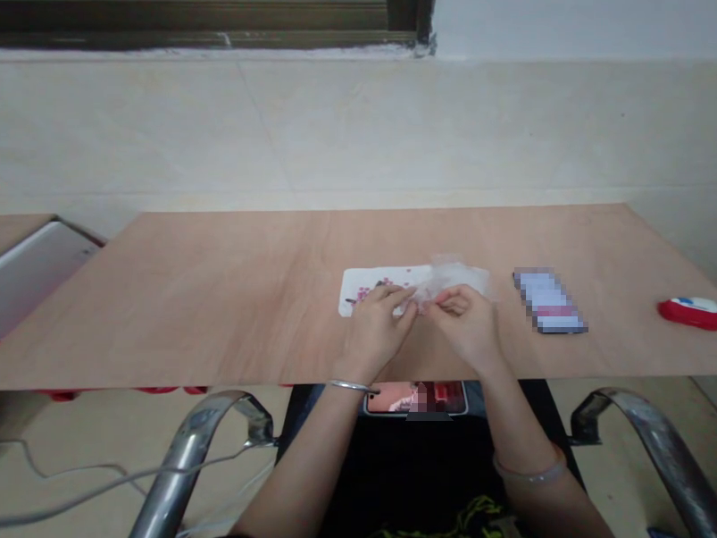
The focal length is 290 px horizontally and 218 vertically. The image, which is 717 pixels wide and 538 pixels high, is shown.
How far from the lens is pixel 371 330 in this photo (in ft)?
0.969

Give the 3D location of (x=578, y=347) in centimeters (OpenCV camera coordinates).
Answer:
(33.4, 16.0, 39.9)

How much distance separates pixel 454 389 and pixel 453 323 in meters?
0.226

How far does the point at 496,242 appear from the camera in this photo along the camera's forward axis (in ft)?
1.917

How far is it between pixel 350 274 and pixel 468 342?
33.8cm

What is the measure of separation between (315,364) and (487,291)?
32.3 centimetres

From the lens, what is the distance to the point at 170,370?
46.6 cm

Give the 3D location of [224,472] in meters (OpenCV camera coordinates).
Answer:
(-0.219, 0.453, 0.540)

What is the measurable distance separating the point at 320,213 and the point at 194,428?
592mm

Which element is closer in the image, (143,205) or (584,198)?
(584,198)

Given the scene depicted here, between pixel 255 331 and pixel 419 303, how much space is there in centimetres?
29.7

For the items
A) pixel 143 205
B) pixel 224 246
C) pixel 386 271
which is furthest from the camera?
pixel 143 205

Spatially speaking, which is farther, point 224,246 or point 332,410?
point 224,246

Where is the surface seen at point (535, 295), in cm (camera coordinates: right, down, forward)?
(31.0, 6.3, 46.9)

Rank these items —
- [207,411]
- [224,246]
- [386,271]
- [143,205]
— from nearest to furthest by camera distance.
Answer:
[207,411] → [386,271] → [224,246] → [143,205]

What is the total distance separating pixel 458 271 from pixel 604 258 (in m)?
0.297

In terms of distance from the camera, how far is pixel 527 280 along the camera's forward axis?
492 mm

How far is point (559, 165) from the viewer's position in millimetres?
561

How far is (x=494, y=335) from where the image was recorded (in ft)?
0.885

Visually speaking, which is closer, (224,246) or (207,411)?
(207,411)

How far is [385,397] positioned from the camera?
0.433 metres

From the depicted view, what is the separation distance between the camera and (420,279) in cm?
53.0

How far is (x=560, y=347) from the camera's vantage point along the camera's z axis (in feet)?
1.328
